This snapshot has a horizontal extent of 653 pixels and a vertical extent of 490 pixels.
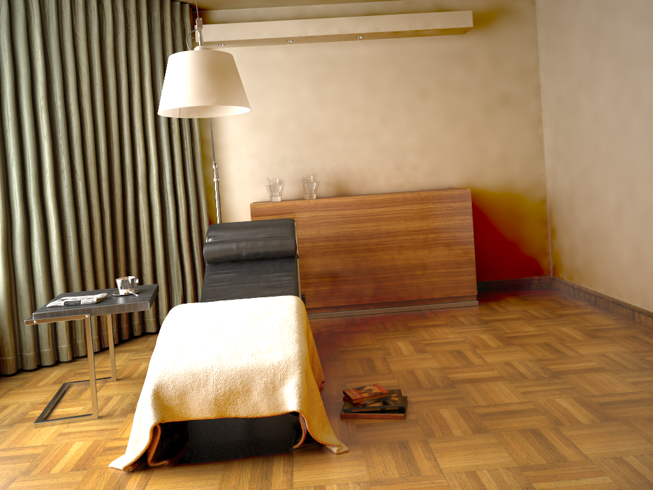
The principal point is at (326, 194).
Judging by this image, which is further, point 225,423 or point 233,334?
point 225,423

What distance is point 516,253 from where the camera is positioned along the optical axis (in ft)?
15.6

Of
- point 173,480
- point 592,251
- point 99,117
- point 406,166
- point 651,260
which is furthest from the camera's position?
point 406,166

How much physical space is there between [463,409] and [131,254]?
8.43 feet

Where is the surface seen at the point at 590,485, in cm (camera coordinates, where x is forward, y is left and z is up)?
(181, -85, -94)

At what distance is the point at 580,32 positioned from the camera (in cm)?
404

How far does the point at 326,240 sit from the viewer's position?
4.22 m

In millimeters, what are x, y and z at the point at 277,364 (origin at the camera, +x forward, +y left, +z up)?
(2143, 186, -648)

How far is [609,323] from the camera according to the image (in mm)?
3605

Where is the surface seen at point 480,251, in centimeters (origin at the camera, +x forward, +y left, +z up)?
(474, -130, -48)

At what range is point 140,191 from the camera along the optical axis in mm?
4047

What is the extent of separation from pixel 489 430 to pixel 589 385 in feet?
2.26

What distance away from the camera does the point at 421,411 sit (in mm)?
2463

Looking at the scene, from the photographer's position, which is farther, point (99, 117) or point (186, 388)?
point (99, 117)

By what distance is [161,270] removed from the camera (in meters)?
4.11

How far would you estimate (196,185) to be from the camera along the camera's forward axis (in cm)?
437

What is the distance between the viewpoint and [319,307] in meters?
4.23

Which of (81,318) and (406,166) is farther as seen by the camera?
(406,166)

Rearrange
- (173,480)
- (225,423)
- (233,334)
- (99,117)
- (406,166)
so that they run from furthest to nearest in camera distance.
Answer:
(406,166) > (99,117) > (225,423) > (233,334) > (173,480)

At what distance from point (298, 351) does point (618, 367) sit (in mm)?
1716

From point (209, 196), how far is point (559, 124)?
113 inches

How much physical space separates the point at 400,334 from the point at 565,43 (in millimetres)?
2522

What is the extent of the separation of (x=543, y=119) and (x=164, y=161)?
310 cm
